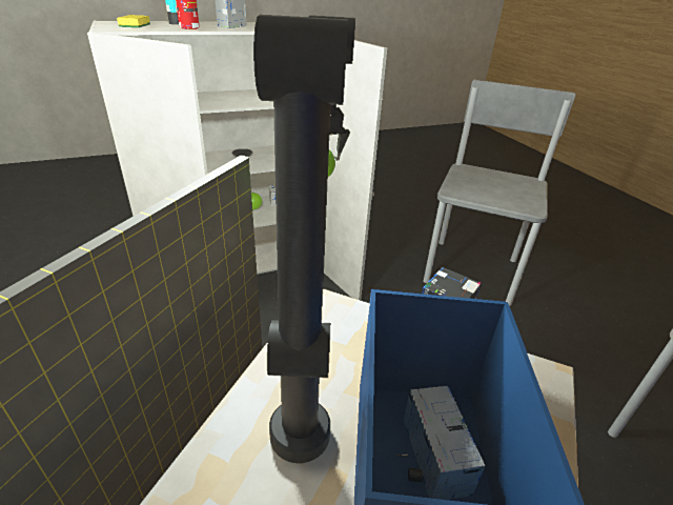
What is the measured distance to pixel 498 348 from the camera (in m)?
0.627

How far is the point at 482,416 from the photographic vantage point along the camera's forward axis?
67.5 centimetres

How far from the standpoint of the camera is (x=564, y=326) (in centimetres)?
183.6

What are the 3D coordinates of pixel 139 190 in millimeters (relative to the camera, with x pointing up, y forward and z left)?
(225, 1559, 721)

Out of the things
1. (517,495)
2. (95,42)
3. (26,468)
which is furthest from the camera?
(95,42)

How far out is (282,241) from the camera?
18.17 inches

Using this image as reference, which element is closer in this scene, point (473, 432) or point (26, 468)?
point (26, 468)

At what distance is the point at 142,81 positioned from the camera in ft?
4.282

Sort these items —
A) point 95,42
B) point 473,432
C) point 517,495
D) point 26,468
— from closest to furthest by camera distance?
point 517,495, point 26,468, point 473,432, point 95,42

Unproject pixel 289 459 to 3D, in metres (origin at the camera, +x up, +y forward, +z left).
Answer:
(-0.304, 0.627, 0.069)

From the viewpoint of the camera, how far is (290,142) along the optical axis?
1.320 feet

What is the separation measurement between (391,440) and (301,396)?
193mm

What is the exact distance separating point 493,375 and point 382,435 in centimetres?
19.8

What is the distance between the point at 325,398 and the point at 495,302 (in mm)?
326

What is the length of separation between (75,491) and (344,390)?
456 mm

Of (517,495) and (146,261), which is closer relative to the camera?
(517,495)

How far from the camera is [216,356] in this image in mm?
976

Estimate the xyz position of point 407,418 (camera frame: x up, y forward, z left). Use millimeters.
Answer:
(-263, 677, -113)

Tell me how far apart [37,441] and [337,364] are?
46.5cm

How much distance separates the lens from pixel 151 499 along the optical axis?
1.911 feet

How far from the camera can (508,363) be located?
585 mm

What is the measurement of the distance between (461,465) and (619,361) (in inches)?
58.42

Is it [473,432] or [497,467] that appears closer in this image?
[497,467]
